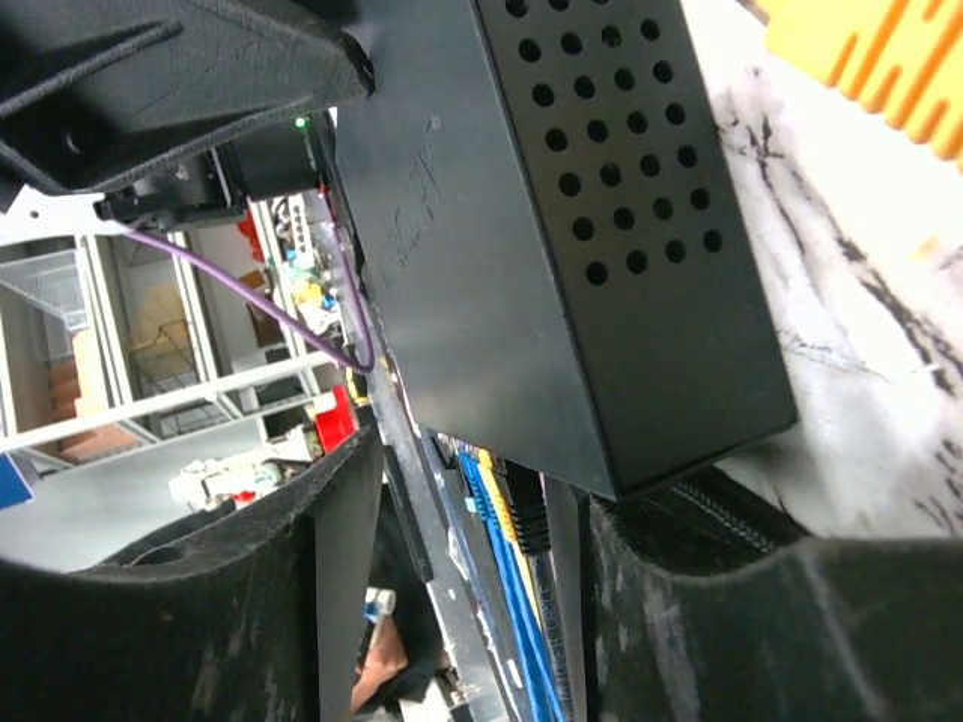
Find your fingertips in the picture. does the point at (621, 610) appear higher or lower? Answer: Lower.
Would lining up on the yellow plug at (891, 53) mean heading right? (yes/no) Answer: Yes.
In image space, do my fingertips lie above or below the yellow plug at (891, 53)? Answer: Below.
